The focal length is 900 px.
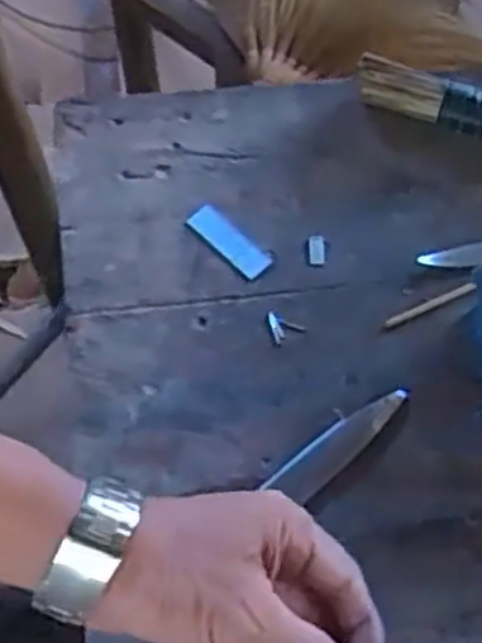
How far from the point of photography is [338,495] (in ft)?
1.651

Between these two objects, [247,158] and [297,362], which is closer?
[297,362]

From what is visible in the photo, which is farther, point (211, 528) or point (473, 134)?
point (473, 134)

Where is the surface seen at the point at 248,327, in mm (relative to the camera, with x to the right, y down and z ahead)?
(5, 4, 557)

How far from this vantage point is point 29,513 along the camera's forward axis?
1.164ft

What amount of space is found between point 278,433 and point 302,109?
0.767 ft

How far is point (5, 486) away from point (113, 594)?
6.3cm

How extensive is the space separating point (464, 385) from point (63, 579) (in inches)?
10.60

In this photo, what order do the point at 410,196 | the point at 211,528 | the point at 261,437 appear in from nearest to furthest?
the point at 211,528, the point at 261,437, the point at 410,196

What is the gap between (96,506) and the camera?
36.5 cm

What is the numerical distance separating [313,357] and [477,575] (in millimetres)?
160

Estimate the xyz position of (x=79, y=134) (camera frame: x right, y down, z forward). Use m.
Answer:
(-0.107, -0.125, 0.627)

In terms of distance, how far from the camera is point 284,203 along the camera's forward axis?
0.590 m

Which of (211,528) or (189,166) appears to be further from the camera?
(189,166)

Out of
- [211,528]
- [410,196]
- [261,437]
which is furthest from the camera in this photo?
[410,196]

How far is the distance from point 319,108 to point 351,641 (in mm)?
368

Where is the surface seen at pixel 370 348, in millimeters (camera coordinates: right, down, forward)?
(79, 17, 546)

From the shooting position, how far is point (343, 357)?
542 mm

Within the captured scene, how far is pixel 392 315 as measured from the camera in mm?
559

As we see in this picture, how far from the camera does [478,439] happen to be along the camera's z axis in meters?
0.515

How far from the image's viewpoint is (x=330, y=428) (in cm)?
52.2

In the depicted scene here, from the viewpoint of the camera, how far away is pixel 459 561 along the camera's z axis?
0.482 meters

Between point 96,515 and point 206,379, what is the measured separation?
18.4cm
